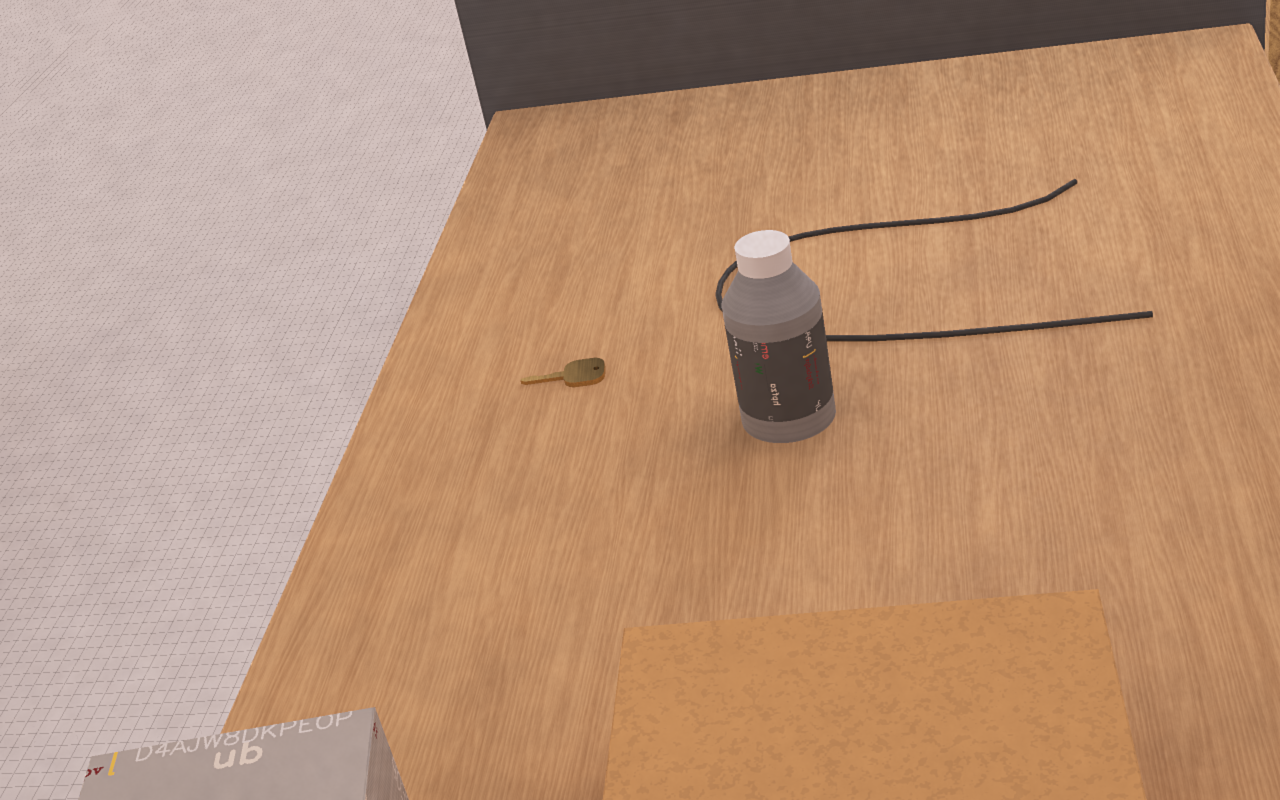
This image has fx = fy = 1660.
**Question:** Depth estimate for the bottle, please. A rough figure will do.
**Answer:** roughly 91 cm

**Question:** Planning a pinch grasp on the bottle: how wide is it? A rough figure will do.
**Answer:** roughly 5 cm

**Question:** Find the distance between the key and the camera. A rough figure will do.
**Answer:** roughly 104 cm

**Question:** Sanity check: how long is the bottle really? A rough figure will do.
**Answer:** roughly 12 cm

